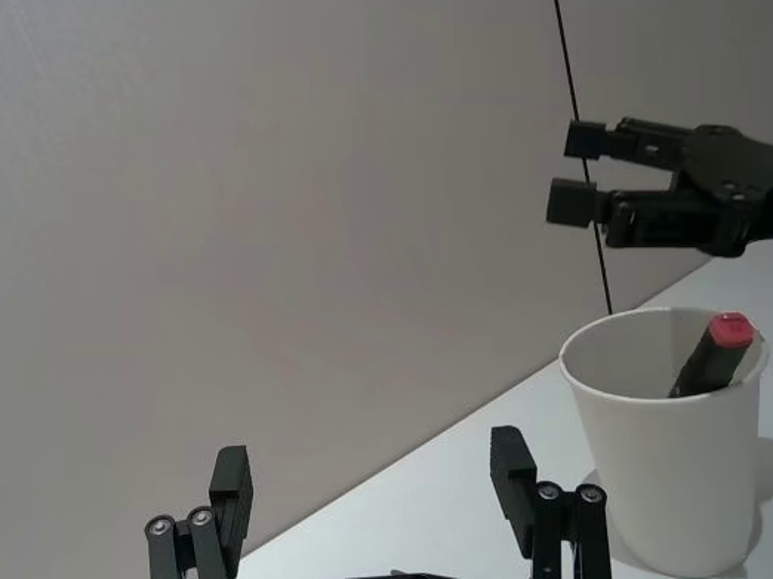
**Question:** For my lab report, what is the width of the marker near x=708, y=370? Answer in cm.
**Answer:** Around 1.6 centimeters.

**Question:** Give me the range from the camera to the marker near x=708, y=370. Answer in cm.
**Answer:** Around 23.0 centimeters.

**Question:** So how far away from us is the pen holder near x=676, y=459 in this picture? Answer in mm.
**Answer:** Around 251 millimeters.

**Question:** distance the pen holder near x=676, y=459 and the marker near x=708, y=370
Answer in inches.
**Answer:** Around 1.9 inches.

